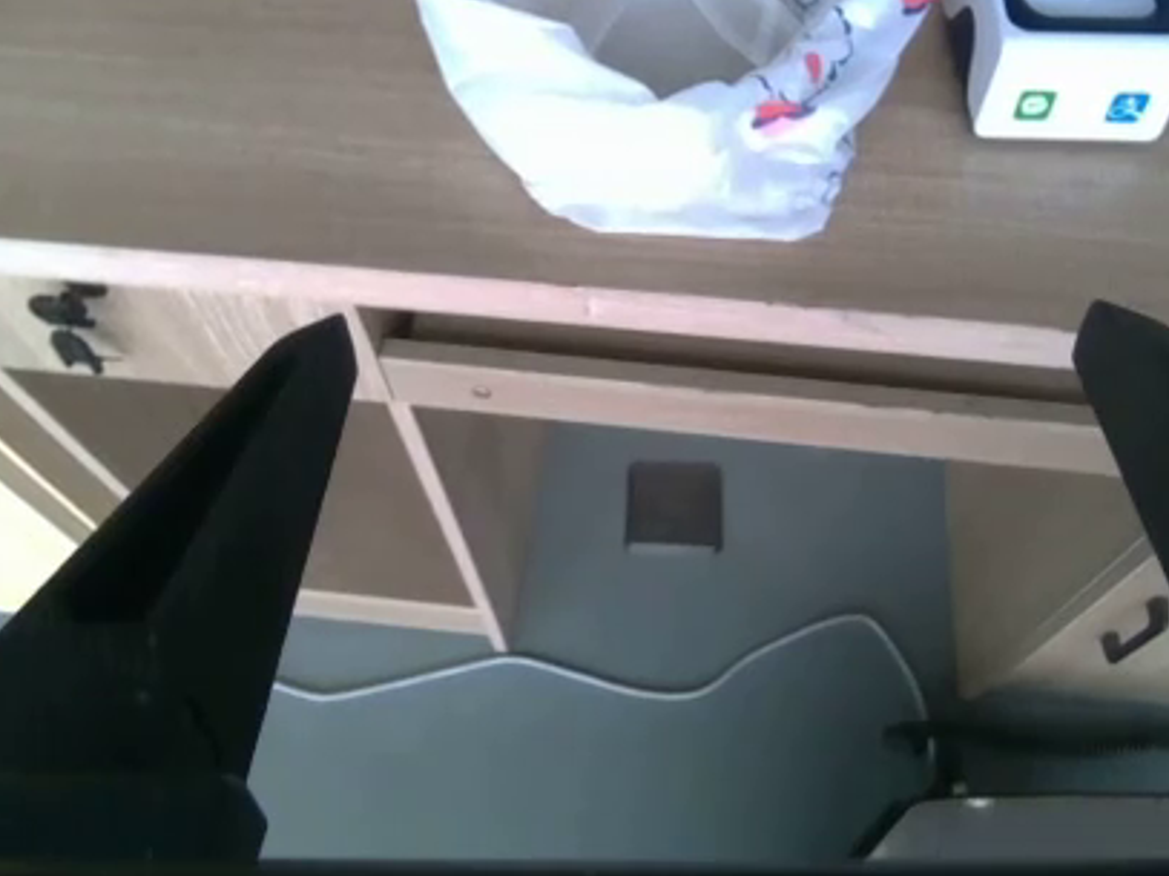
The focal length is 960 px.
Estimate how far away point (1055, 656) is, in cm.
82.7
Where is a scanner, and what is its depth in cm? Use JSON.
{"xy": [1084, 21], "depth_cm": 44.2}
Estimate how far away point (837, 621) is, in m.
1.068
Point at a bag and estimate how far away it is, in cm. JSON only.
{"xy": [667, 35], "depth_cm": 51.4}
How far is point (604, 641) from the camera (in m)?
1.059
